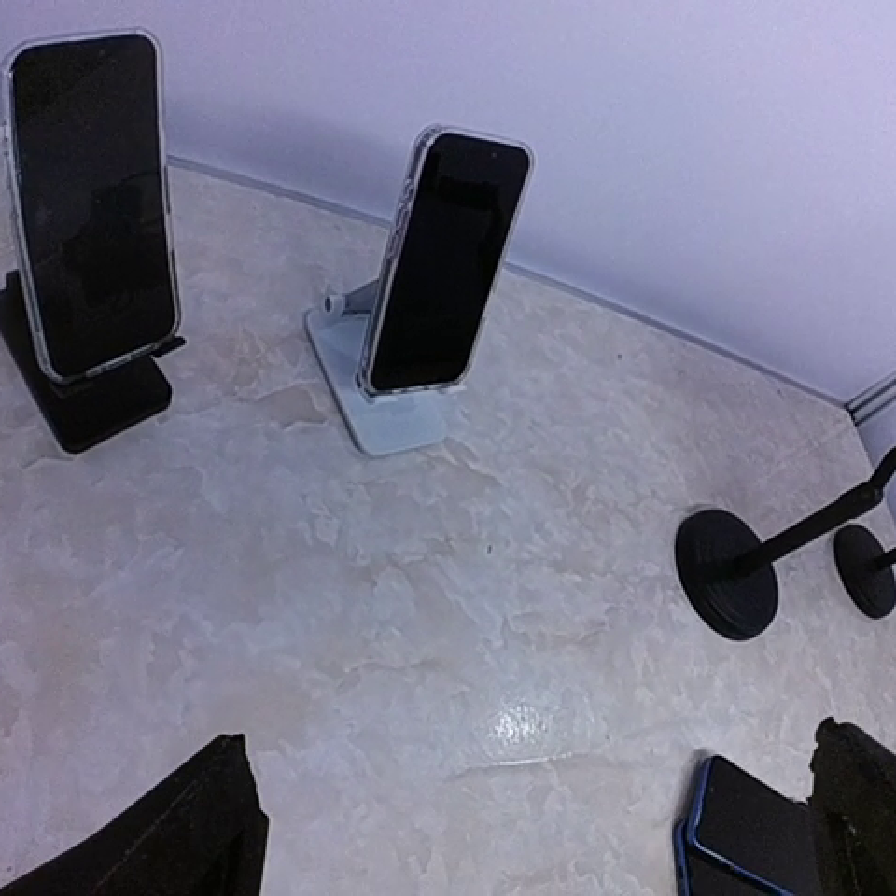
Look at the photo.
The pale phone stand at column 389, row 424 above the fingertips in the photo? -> yes
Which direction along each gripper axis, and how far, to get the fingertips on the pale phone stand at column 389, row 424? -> 8.4 cm to the left / 7.4 cm down / 30.2 cm forward
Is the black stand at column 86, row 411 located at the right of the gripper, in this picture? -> no
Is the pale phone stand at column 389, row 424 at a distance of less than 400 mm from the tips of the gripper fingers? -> yes
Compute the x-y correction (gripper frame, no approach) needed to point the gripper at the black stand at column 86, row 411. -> 22.5 cm to the left / 2.1 cm down
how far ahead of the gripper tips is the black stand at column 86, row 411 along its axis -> 20.4 cm
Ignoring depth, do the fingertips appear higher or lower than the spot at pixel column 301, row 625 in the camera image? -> lower
